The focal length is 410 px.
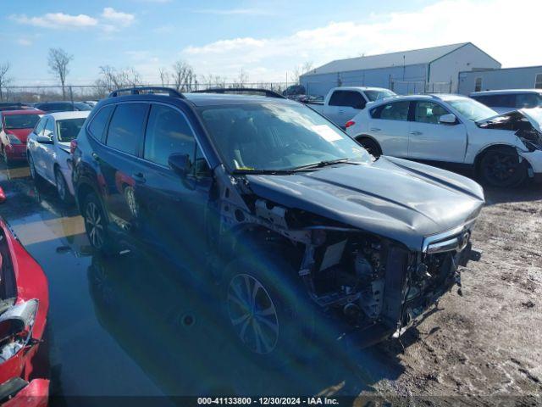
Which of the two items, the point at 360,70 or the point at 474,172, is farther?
the point at 360,70

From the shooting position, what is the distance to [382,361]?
10.4 feet

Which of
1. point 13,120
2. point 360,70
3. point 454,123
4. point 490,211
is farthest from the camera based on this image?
point 360,70

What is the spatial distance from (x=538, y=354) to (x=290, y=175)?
7.87ft

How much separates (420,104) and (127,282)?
7366 millimetres

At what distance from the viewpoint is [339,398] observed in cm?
281

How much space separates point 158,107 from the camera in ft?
13.1

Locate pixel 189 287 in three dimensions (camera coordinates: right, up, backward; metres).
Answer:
(-0.80, -0.82, -4.01)

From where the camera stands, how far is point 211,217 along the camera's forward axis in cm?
331

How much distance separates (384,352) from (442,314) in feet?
2.79

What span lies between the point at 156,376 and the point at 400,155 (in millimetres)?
7812

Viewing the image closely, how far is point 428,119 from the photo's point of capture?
352 inches

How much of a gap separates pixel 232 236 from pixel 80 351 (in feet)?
5.36

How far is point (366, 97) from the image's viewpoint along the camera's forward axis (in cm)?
1389

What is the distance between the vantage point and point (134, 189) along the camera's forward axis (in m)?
4.09

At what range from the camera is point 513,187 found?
8.05 metres

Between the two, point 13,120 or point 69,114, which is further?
point 13,120

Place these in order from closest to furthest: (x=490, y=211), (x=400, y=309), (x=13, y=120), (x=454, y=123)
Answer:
(x=400, y=309) → (x=490, y=211) → (x=454, y=123) → (x=13, y=120)

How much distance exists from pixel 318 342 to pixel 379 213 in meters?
0.94

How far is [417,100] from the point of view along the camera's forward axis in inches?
359

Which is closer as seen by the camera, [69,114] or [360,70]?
[69,114]

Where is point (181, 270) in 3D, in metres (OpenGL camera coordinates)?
(-0.82, -0.61, -3.72)

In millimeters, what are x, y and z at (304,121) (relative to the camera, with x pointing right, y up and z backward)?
(351, 858, -4285)
